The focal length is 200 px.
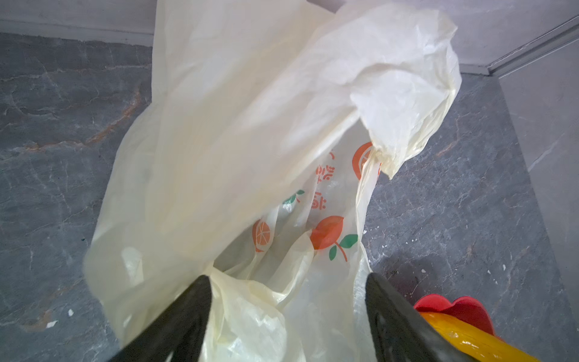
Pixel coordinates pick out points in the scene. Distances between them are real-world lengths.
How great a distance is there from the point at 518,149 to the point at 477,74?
19.4 centimetres

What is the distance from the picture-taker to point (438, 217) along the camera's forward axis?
1.155 feet

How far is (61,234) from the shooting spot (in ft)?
0.62

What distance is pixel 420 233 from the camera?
1.092 feet

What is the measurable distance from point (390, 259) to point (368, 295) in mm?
259

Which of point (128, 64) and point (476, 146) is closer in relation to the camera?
point (128, 64)

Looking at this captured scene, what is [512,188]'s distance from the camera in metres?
0.44

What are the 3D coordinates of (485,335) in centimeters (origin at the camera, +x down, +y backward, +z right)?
(18.2, -24.3, 23.8)

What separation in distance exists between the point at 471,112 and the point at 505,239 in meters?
0.25

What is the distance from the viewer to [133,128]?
0.21 metres

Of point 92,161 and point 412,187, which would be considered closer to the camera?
point 92,161

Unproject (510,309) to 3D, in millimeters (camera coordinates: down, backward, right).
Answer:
(236, -372, 412)

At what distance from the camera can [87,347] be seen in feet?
0.60

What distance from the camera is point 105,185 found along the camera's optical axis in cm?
20.6

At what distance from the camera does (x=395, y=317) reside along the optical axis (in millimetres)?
68

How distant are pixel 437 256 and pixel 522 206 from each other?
0.969ft

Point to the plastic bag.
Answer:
(234, 125)

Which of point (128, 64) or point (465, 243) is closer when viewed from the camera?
point (128, 64)
